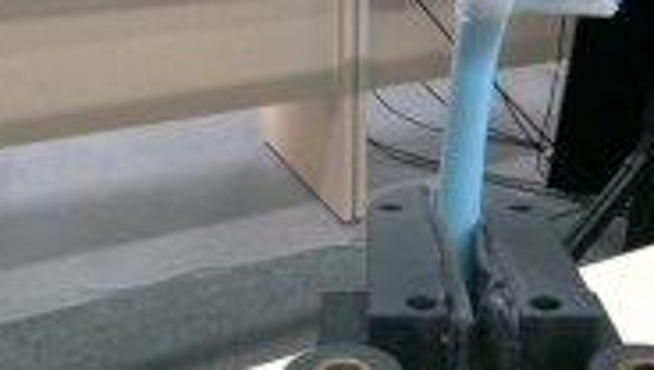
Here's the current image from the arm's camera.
* **the surface at <531, 307> vs the surface at <211, 158> closest:** the surface at <531, 307>
* **distance from camera to the toothbrush located at <467, 151>:** 0.3 ft
* **Distance (the surface at <211, 158>, the toothbrush located at <467, 151>):** 7.0 ft
* **depth at the surface at <406, 144>:** 7.0 ft
